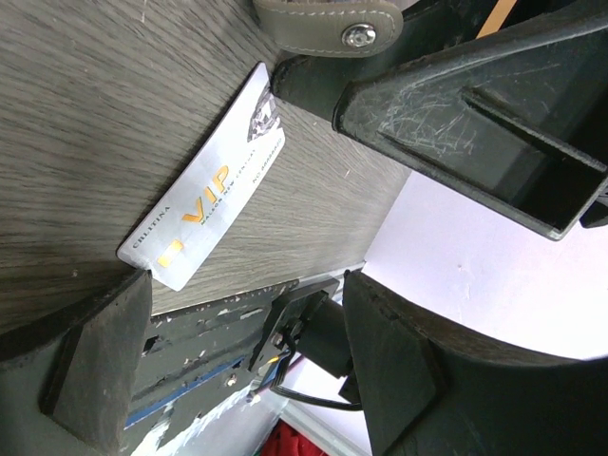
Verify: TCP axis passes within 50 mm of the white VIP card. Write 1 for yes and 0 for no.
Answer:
1
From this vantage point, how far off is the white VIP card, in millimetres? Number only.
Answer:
156
